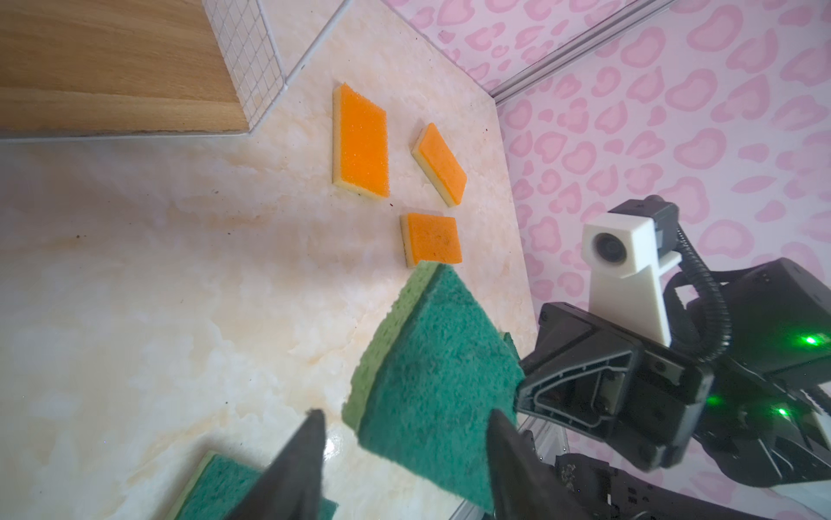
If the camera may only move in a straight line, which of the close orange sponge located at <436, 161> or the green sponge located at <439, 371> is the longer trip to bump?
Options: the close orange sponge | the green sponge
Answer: the close orange sponge
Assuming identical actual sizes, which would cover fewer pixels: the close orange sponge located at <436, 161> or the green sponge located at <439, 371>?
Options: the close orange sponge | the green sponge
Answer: the close orange sponge
